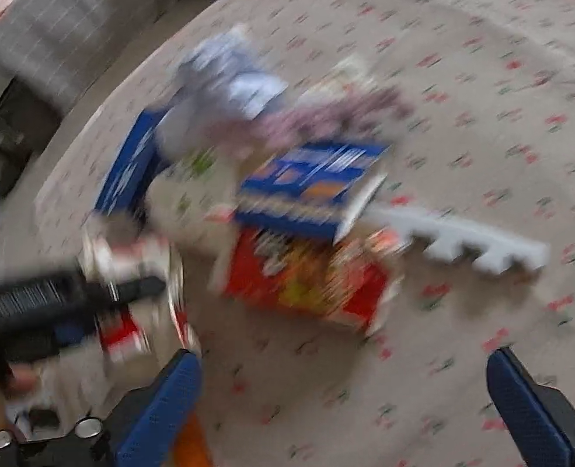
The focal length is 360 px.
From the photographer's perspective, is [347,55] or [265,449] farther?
[347,55]

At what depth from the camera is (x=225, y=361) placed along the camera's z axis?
22.1 centimetres

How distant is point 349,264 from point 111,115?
0.394 m

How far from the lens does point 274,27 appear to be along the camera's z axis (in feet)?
1.126

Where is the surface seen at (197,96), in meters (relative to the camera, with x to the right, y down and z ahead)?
(-0.059, -0.086, 0.212)

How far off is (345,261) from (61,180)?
0.427m

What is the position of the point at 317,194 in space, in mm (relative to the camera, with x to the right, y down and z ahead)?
(14, -18, 167)

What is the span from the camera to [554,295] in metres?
0.155

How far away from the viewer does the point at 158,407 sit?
0.083m

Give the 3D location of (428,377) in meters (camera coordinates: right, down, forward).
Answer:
(0.073, 0.077, 0.169)

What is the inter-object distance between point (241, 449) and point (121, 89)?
45.5 centimetres

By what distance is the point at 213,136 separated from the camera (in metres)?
0.223

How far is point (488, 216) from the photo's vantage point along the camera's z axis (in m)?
0.188

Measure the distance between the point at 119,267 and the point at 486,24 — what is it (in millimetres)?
331

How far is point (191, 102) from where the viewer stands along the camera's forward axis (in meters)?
0.221

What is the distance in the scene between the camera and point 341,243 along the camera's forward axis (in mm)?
171

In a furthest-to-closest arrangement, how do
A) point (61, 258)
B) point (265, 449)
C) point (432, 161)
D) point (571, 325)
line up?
point (61, 258), point (432, 161), point (265, 449), point (571, 325)

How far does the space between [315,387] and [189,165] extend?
172 mm

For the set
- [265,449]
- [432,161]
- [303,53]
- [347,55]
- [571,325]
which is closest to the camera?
[571,325]

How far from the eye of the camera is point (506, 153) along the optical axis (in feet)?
0.642

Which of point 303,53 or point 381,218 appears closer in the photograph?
point 381,218

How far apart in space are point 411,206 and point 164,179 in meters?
0.176

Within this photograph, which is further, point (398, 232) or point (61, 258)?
point (61, 258)
